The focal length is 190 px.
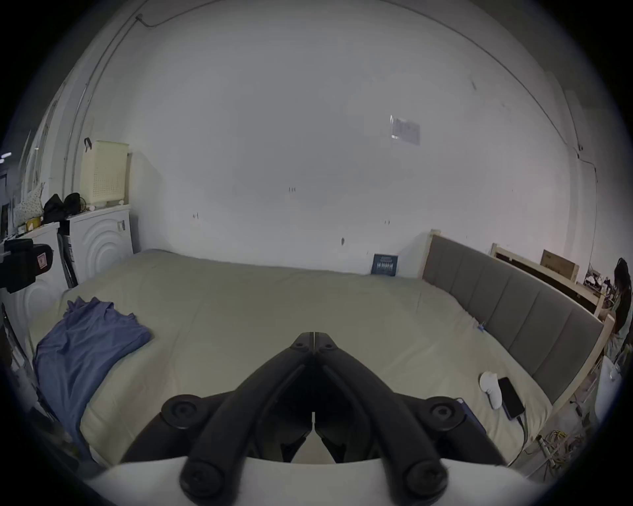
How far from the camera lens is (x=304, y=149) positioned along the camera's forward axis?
3.202 feet

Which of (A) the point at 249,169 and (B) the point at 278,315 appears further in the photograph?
(A) the point at 249,169

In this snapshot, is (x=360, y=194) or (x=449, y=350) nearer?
(x=449, y=350)

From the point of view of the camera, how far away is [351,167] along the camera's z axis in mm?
1019

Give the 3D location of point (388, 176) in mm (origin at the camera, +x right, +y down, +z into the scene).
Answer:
(441, -477, 1039)

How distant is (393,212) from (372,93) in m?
0.808

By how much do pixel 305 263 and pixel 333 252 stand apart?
0.605ft

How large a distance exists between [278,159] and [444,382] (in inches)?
48.91

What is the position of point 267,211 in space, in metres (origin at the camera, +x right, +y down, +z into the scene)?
(-0.293, -0.248, 1.070)

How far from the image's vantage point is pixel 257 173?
1.002 m

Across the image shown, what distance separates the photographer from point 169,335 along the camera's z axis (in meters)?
0.417

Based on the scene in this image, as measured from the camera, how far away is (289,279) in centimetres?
94.5

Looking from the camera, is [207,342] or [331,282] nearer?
[207,342]

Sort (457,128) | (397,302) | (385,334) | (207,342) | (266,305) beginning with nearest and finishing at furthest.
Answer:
(207,342) < (385,334) < (266,305) < (397,302) < (457,128)

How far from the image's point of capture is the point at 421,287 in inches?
37.71

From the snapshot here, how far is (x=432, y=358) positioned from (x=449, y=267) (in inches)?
24.18

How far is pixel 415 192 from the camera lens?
1.072m

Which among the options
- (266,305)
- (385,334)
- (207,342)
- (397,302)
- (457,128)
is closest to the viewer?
(207,342)

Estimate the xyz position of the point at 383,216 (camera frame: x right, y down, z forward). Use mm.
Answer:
(421, -231, 1111)

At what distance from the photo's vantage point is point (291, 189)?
1.040 m

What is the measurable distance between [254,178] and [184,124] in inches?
27.44

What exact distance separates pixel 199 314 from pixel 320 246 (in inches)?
30.62

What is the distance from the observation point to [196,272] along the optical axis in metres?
0.854
